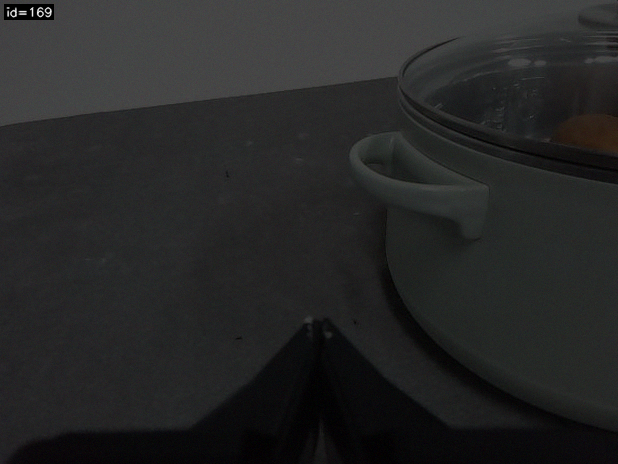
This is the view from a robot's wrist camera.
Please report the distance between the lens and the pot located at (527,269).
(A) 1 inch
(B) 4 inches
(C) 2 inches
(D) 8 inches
D
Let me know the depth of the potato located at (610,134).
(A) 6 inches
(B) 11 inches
B
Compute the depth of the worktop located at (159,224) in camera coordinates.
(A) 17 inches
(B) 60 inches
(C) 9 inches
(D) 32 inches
A
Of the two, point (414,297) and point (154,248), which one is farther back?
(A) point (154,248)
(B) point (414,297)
A
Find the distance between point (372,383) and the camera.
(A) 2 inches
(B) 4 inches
B
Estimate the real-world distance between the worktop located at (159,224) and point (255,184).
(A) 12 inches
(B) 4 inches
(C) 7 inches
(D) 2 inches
B
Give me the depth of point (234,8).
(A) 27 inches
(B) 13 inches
A
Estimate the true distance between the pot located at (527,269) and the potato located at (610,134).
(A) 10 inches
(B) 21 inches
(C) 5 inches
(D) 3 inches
C
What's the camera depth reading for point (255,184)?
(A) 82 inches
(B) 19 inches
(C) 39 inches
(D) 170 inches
B
